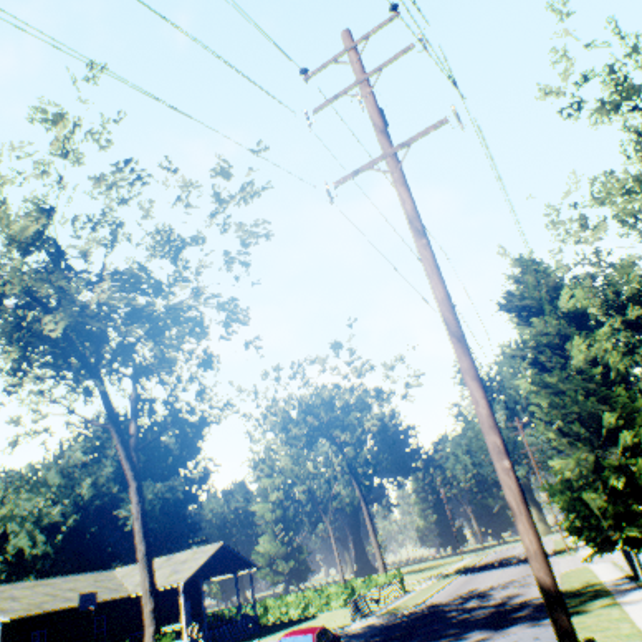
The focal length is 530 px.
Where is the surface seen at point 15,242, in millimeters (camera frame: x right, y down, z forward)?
(-12134, -3168, 20479)

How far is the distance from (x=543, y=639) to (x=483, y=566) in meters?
53.1

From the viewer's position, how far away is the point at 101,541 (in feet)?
173

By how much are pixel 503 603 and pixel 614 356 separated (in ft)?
44.8

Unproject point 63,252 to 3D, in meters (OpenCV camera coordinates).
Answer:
(-10.75, -2.92, 21.60)

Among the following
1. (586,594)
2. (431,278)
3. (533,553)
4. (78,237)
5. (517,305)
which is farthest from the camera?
(517,305)

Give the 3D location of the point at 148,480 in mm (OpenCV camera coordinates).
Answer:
(-18799, 17050, 58028)

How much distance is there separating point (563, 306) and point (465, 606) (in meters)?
17.1

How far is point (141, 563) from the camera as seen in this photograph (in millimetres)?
21775

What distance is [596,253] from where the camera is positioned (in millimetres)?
43368

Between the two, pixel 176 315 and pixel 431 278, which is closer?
pixel 431 278

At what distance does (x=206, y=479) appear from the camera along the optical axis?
60.6 meters

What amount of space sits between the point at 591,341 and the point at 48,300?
1032 inches

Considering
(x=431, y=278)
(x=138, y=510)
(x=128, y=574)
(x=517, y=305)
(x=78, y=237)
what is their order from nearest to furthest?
(x=431, y=278) < (x=78, y=237) < (x=138, y=510) < (x=517, y=305) < (x=128, y=574)

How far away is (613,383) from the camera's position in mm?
26685

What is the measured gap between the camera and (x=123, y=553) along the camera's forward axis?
2201 inches

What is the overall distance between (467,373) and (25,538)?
5779 centimetres

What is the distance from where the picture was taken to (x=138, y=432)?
2467 centimetres

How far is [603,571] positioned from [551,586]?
3002 cm

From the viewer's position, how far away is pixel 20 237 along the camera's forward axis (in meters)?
19.7

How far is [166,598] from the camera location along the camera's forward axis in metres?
43.1

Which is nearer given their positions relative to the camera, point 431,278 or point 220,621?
point 431,278

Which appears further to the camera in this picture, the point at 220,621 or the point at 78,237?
the point at 220,621
